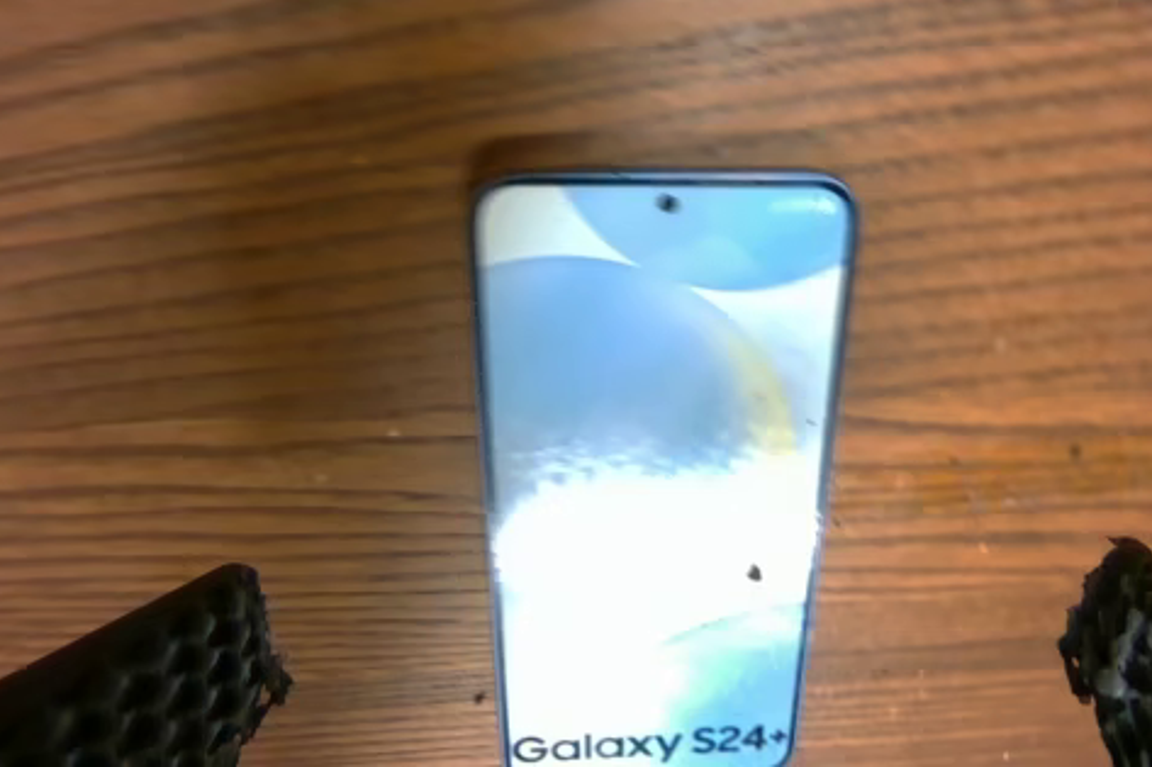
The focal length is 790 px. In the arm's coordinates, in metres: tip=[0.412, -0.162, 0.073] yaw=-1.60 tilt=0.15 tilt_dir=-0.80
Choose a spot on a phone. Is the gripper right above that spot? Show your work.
Phone: at (663, 276)
Going straight down, the gripper lands at: (611, 379)
Error right in the picture ~ 0.009 m
Error up in the picture ~ 0.021 m
Picture right, in the arm's axes = (cos(yaw), sin(yaw)) = (cos(-1.60), sin(-1.60)) = (-0.029, -1.000)
Picture up, in the arm's axes = (-sin(yaw), cos(yaw)) = (1.000, -0.029)
Move = error right * picture right + error up * picture up = 0.009 * (-0.029, -1.000) + 0.021 * (1.000, -0.029) = (0.021, -0.010) m
Target = tip + move = (0.412, -0.162) + (0.021, -0.010) = (0.433, -0.172) m
Length of the move = sqrt(0.021**2 + (-0.010)**2) = 0.023 m
Lined up (within 0.02 m)? 0.023 >= 0.02, so no
